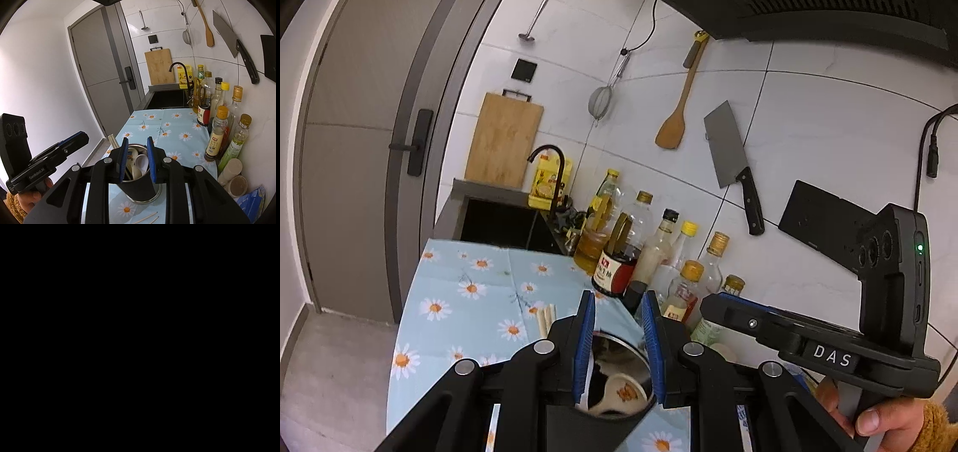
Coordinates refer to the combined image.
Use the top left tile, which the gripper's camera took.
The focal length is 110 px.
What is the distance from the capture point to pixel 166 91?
1.020 metres

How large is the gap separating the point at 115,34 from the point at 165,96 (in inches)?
35.89

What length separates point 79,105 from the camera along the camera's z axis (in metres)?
1.458

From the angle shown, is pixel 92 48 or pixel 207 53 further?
pixel 92 48

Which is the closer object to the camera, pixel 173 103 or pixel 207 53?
pixel 207 53

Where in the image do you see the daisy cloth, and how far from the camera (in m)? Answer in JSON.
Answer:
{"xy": [172, 127], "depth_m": 0.513}

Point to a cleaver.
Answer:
(231, 45)

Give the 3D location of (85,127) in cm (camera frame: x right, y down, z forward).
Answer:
(-82.2, 20.9, 155.6)

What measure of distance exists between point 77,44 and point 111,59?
655 mm

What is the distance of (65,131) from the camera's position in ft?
3.954

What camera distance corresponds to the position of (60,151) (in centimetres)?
10.6

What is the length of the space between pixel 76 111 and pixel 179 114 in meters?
1.407

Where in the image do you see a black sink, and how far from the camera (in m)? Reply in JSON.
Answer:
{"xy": [167, 100], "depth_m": 1.053}

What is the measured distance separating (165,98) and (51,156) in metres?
1.063

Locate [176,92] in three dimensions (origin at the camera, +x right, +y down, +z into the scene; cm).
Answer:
(39.7, -21.6, 98.9)

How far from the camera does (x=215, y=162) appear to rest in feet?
0.879

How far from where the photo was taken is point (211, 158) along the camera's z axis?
273mm

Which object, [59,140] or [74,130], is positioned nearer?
[59,140]

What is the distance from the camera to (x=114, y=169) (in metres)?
0.075

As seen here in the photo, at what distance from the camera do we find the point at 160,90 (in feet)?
3.489

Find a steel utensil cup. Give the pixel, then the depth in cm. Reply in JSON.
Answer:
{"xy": [146, 198], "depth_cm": 22.2}
